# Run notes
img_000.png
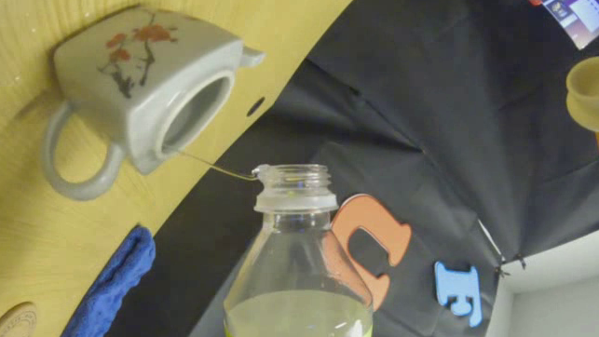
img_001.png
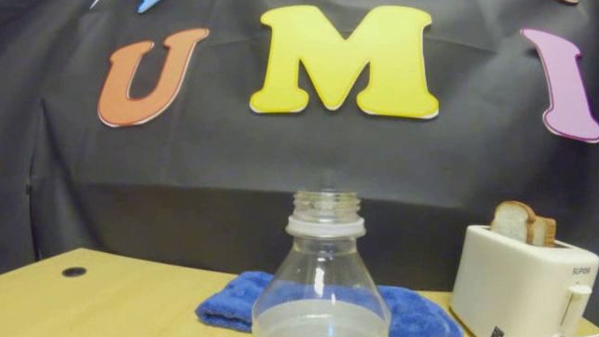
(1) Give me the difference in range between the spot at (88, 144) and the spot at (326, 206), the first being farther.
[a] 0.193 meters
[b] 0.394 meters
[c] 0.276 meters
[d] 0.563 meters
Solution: [d]
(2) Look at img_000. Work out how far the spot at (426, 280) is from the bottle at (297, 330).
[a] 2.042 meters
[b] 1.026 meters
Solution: [b]
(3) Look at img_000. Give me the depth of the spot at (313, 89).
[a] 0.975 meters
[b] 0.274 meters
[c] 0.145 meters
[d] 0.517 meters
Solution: [a]
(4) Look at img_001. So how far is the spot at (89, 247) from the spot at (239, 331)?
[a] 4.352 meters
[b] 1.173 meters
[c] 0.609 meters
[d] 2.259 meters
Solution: [c]
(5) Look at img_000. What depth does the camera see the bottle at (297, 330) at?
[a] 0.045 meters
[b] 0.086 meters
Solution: [b]
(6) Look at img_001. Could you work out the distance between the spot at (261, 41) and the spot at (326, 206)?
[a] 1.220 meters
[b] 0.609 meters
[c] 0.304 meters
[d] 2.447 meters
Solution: [b]
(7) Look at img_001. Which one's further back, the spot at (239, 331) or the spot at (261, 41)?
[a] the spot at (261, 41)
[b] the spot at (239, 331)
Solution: [a]
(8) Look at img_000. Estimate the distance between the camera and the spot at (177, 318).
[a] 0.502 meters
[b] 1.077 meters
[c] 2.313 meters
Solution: [a]
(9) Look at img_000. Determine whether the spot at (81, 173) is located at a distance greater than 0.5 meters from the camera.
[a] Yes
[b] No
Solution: [b]
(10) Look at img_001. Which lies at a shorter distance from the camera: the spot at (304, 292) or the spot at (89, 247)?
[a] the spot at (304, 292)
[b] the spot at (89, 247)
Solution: [a]
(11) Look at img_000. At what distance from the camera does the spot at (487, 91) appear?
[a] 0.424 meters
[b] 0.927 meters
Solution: [b]
